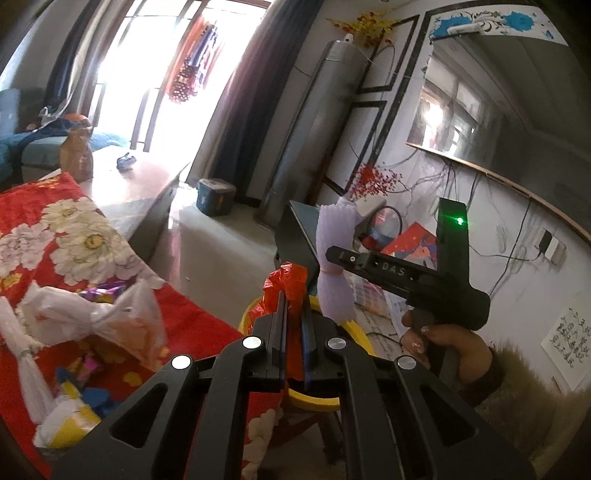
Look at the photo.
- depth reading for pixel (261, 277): 4 feet
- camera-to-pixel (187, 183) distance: 6 feet
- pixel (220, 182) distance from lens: 6 feet
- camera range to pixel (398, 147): 4 feet
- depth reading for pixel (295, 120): 6 feet
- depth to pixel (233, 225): 6 feet
